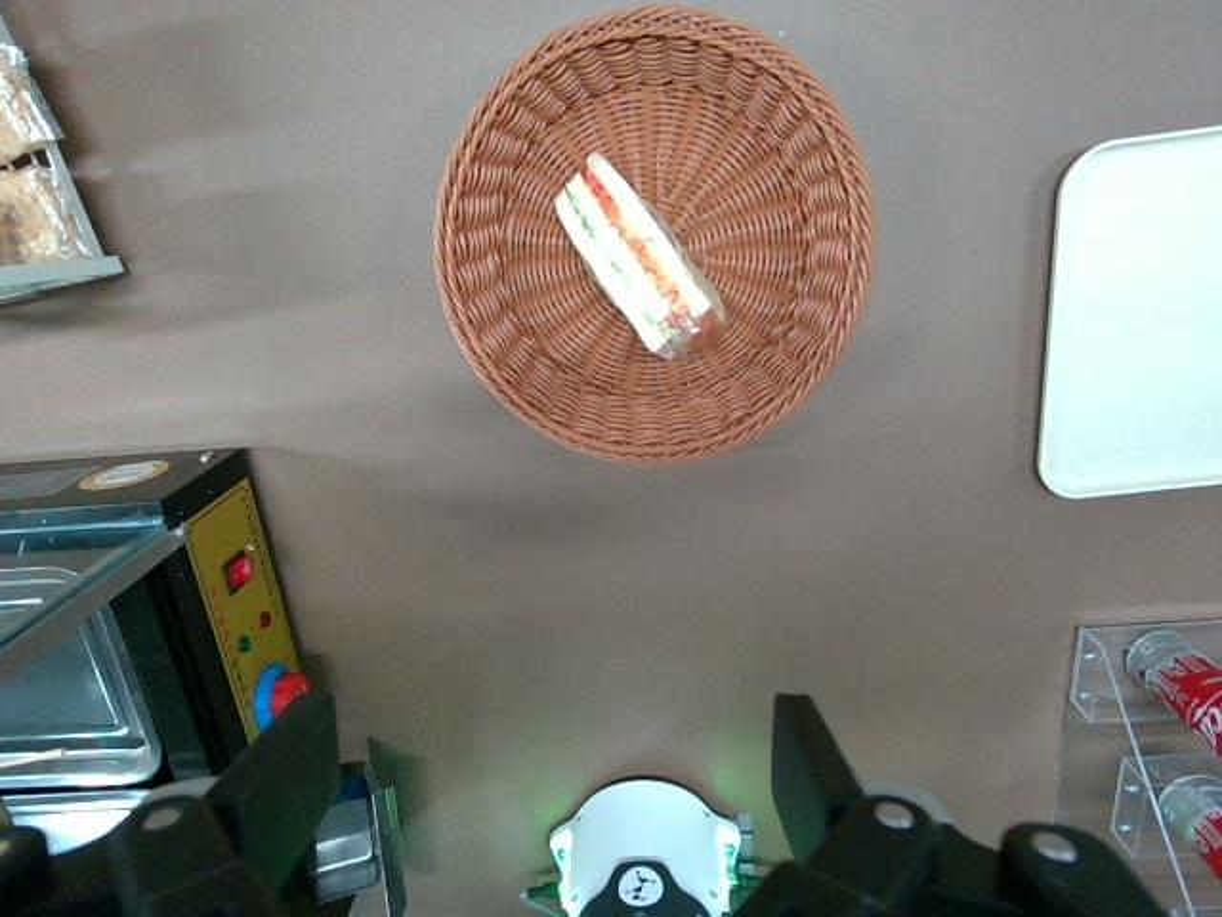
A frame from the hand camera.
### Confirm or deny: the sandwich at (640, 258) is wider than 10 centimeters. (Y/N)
N

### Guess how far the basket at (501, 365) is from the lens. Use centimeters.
53.4 centimeters

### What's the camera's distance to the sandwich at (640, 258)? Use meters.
0.452 meters

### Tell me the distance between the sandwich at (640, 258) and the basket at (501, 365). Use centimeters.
13.8 centimeters

